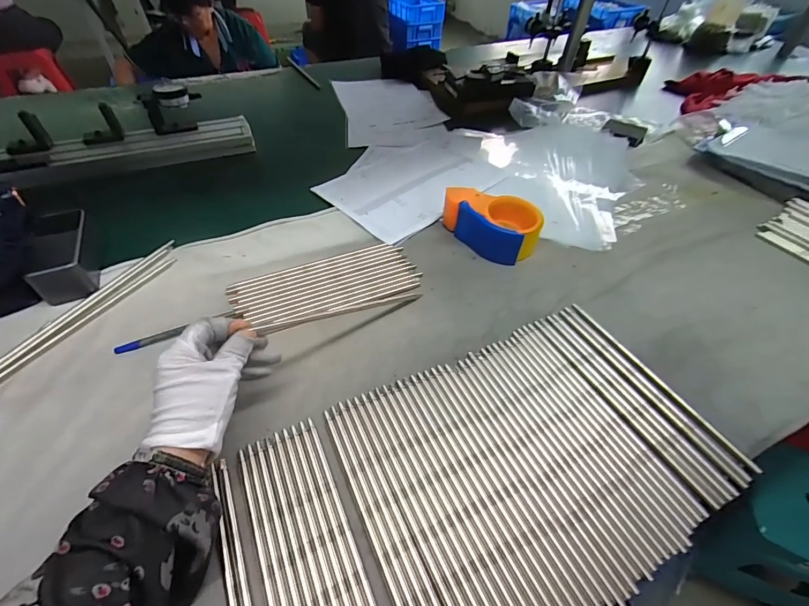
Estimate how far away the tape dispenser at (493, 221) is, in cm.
52.2
